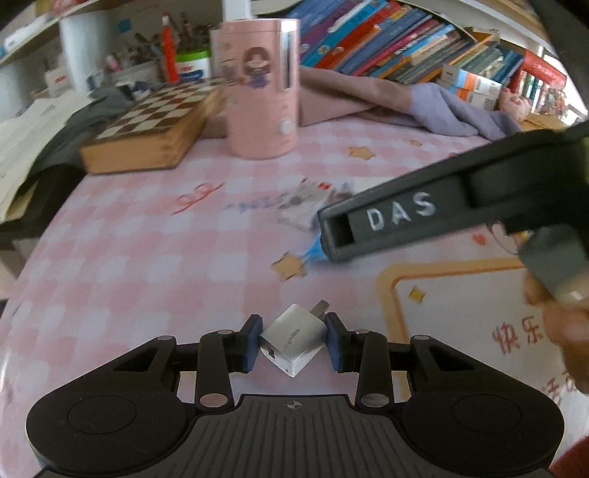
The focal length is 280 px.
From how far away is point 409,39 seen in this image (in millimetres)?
397

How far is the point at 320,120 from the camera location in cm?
37.7

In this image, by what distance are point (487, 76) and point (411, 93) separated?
0.32 m

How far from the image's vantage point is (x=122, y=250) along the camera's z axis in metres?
0.21

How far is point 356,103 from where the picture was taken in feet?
1.26

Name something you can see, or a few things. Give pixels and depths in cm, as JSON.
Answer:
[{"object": "small white plug adapter", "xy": [293, 340], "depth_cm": 12.3}]

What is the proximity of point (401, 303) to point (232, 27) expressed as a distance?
11.41 inches

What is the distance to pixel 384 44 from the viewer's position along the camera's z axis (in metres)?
0.42

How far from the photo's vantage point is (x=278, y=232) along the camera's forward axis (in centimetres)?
22.9

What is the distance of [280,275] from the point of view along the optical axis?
201 mm

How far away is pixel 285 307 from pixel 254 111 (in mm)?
205

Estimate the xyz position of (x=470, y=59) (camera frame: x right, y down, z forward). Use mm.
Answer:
(388, -433, 402)

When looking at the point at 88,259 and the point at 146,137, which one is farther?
the point at 146,137

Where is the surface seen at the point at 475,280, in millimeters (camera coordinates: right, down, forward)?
(156, 23, 201)

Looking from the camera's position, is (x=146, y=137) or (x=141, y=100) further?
(x=141, y=100)

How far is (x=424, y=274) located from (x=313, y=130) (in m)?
0.26

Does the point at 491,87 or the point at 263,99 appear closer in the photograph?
the point at 263,99

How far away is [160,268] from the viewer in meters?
0.20
